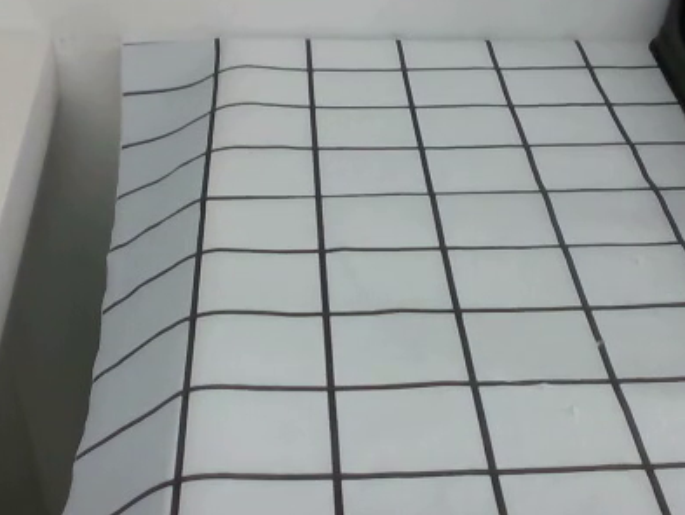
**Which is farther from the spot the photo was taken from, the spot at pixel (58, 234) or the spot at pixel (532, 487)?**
the spot at pixel (58, 234)

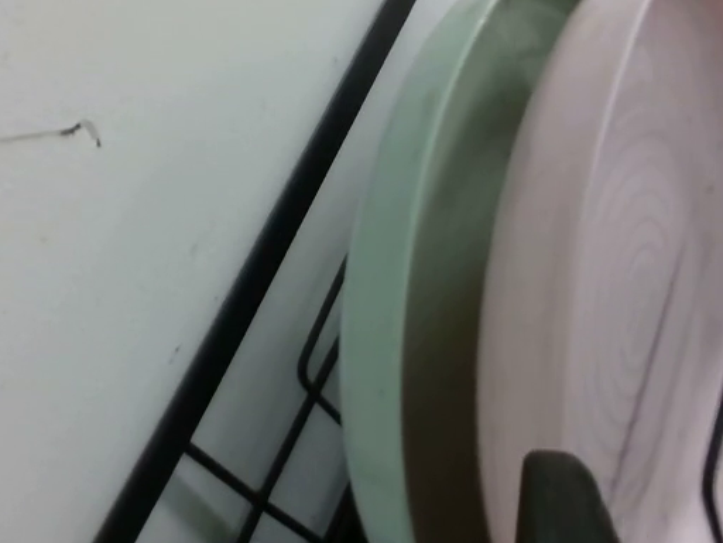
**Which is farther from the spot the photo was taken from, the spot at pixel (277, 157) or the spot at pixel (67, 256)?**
the spot at pixel (277, 157)

